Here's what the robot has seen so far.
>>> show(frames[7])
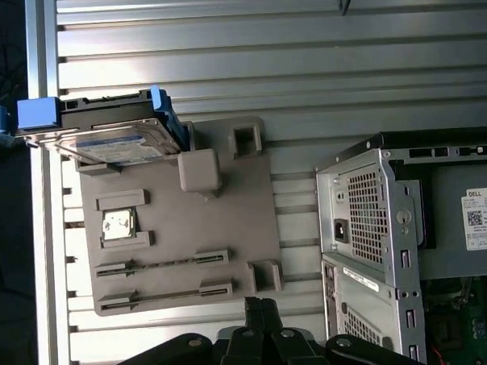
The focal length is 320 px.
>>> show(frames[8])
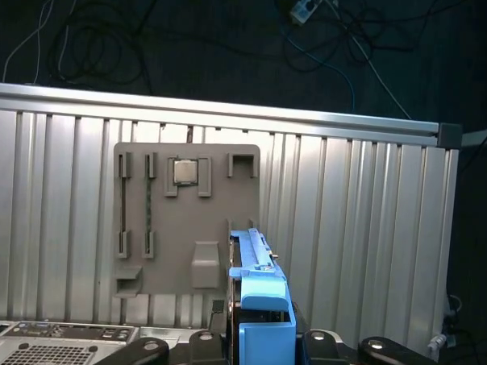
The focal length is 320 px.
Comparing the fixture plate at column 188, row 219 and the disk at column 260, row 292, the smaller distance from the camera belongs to the disk.
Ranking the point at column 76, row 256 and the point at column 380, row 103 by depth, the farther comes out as the point at column 380, row 103.
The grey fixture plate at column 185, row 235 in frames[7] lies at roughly 36.1 centimeters from the camera.
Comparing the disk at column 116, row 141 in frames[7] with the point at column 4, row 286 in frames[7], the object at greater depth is the point at column 4, row 286 in frames[7].
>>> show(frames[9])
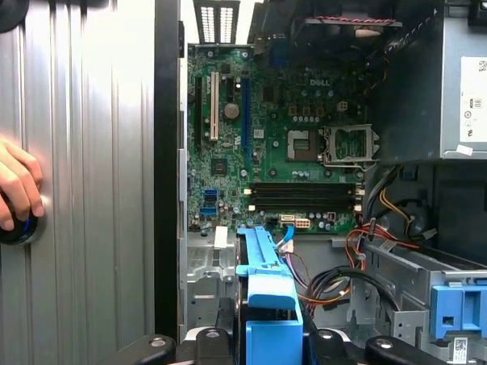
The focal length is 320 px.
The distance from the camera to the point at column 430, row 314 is 29.3 centimeters.
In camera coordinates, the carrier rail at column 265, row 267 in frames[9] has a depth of 13.6 centimeters.
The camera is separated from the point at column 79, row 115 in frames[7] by 22.1 centimeters.
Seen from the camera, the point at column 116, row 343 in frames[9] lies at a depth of 43.2 centimeters.
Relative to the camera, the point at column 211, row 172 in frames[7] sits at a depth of 23.0 centimeters.
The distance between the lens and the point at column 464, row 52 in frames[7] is 39.6 centimeters.
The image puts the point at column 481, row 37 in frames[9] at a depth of 29.5 centimeters.
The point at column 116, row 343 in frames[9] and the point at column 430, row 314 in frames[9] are 39.1 centimeters apart.
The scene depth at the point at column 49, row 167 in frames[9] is 42.2 centimeters.
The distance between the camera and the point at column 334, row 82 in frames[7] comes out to 38.8 centimeters.
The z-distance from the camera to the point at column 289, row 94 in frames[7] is 38.5 centimeters.
